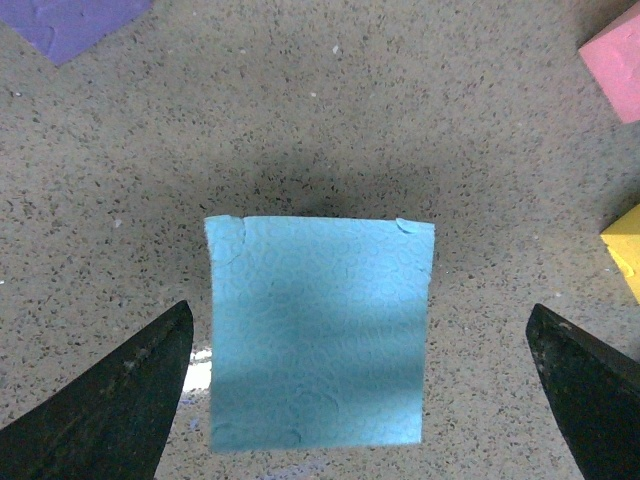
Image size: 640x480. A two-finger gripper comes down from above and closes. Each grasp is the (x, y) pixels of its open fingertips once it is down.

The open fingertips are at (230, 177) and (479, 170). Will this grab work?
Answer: No

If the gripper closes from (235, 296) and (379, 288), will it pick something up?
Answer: No

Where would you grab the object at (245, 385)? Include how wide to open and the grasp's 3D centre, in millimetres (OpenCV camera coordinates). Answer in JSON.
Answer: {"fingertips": [[163, 311], [432, 319]], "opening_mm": 89, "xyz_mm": [-4, 23, 132]}

